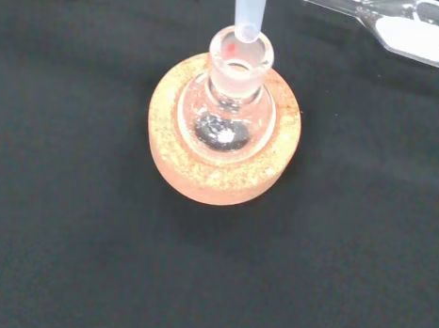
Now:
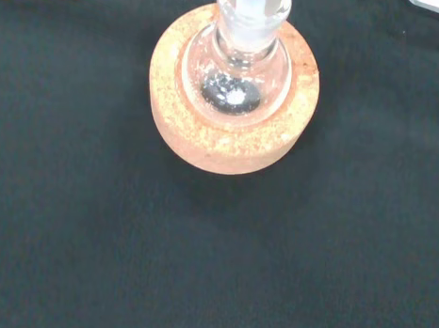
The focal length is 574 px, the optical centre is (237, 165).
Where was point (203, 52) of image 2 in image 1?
[197, 96]
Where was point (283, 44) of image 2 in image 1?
[267, 89]
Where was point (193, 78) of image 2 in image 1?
[188, 119]
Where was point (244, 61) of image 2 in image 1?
[233, 105]
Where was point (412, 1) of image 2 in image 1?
[386, 48]
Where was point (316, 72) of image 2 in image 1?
[297, 114]
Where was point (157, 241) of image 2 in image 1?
[154, 266]
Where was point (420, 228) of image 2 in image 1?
[393, 254]
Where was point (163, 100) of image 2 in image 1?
[160, 139]
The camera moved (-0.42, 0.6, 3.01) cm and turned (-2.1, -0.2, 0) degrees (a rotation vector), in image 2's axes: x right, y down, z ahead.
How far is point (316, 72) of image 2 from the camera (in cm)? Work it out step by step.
In image 1: (297, 114)
Lens distortion: small
Corrected for the turn = (297, 114) rotated by (2.1, 0.2, 0) degrees = (299, 93)
Disparity in y = 93 - 72 = 21 px
Pixels from centre = 93 - 165 = -72 px
Depth = (focal length * move down - pixels from centre * move ahead) / disparity = (574 * 0.6 - (-72) * 3.01) / 21 = (344.4 - (-216.72)) / 21 = 561.12 / 21 = 26.7 cm
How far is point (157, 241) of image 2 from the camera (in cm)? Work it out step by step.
In image 1: (154, 266)
Lens distortion: small
Corrected for the turn = (154, 266) rotated by (2.1, 0.2, 0) degrees = (157, 244)
Disparity in y = 244 - 241 = 3 px, too small to triangulate
Depth ~ 26.8 cm
